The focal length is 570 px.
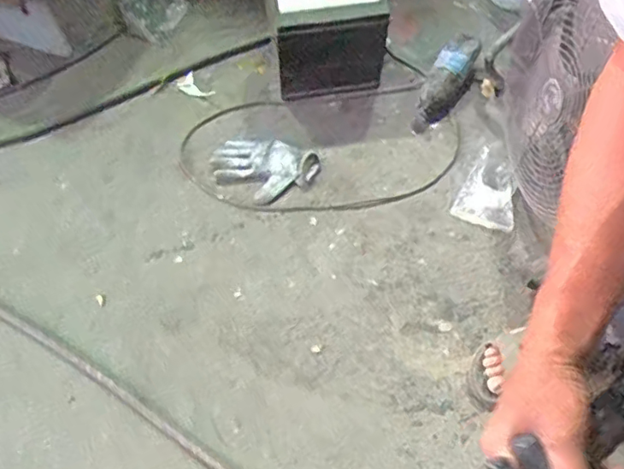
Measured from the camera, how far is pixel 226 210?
3.475 feet

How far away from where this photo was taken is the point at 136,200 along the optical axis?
1.083 m

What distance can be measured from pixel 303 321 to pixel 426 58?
730 mm

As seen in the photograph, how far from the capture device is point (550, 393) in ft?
1.306

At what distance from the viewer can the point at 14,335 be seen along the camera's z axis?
93.2cm

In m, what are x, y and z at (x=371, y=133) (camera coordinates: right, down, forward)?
(0.122, -0.206, 1.170)

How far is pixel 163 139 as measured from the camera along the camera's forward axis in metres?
1.124

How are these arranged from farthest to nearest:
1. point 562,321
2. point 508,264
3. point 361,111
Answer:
point 361,111 → point 508,264 → point 562,321

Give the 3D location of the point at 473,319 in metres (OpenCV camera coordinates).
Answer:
(0.280, 0.148, 0.989)

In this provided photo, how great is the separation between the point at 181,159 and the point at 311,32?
1.129 ft

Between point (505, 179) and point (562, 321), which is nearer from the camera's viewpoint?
point (562, 321)

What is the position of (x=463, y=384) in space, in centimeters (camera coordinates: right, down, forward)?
(25.1, 24.8, 94.2)

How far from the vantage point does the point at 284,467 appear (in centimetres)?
88.7

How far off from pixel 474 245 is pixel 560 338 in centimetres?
66.0

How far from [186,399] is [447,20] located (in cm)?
106.0

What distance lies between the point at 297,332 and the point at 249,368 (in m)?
0.101

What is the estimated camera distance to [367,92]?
1203mm

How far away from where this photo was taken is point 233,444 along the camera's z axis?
2.945 ft

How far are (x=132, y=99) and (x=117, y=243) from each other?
11.84 inches

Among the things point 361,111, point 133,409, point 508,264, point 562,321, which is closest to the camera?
point 562,321

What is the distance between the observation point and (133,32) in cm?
121.8

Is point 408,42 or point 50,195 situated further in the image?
point 408,42

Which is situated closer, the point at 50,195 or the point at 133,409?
the point at 133,409
